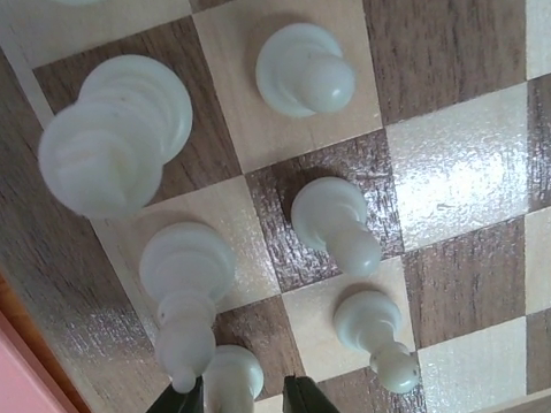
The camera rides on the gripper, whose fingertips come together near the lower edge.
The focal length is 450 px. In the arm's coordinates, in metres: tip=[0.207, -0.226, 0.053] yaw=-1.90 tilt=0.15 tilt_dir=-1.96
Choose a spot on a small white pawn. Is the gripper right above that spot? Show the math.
Small white pawn: at (329, 207)
Spot straight below the gripper: (245, 403)
Offset right in the image: about 0.018 m
Offset up in the image: about 0.040 m
Image right, in the arm's axes = (cos(yaw), sin(yaw)) = (cos(-1.90), sin(-1.90)) = (-0.323, -0.946)
Image up, in the arm's axes = (-sin(yaw), cos(yaw)) = (0.946, -0.323)
Move = offset right * image right + offset up * image up = 0.018 * (-0.323, -0.946) + 0.040 * (0.946, -0.323) = (0.032, -0.030) m
Target = tip + move = (0.207, -0.226) + (0.032, -0.030) = (0.239, -0.256) m
Length of the move = sqrt(0.032^2 + (-0.030)^2) = 0.044 m
Lined up (within 0.02 m)? 0.044 >= 0.02, so no
